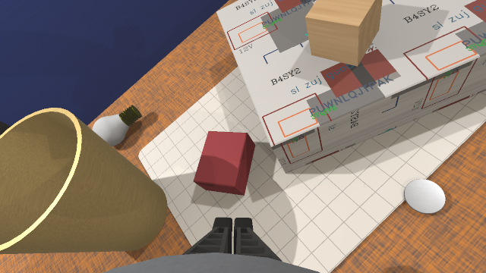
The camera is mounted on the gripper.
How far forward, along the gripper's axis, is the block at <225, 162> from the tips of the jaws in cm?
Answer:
8.0
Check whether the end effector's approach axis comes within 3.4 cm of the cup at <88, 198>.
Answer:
No.
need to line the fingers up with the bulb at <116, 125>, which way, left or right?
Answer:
left
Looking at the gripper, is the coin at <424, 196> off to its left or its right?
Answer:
right
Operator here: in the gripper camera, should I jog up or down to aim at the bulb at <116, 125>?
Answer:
up
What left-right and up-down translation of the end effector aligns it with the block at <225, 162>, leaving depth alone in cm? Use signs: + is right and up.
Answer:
-0.8, 2.8
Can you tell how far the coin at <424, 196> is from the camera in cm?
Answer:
18.8
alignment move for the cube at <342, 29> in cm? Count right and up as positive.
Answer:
6.7, 11.7
